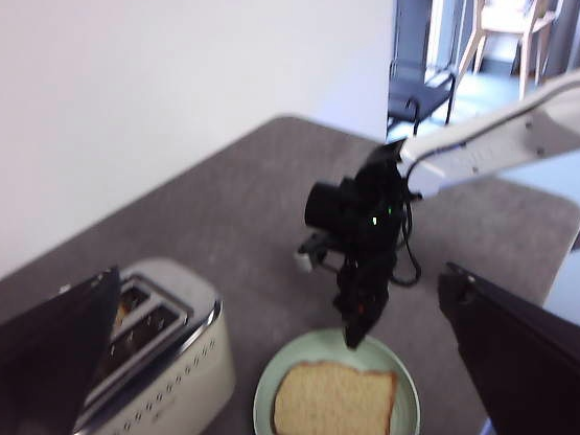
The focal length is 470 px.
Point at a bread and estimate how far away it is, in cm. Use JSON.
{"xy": [324, 397], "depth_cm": 62.5}
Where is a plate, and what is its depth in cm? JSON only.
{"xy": [320, 345], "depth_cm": 70.3}
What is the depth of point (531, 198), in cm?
96.0
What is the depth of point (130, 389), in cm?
46.9
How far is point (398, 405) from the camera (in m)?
0.620
